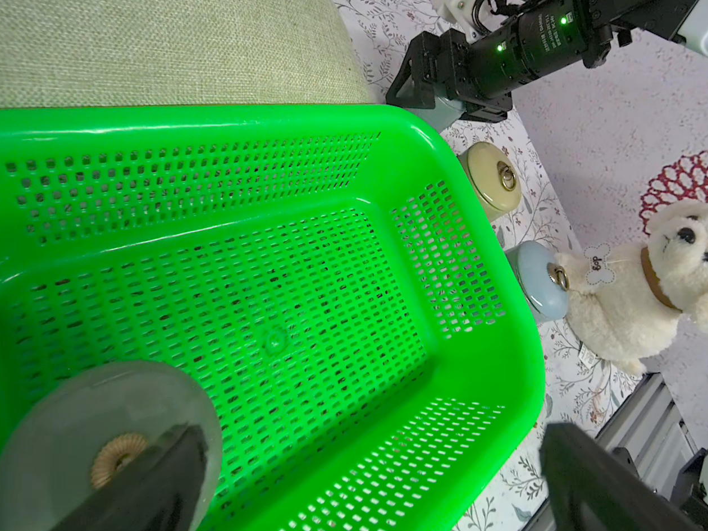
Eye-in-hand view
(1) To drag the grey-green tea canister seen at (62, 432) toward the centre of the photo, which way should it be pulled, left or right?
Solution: right
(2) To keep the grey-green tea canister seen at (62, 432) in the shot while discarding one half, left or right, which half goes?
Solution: right
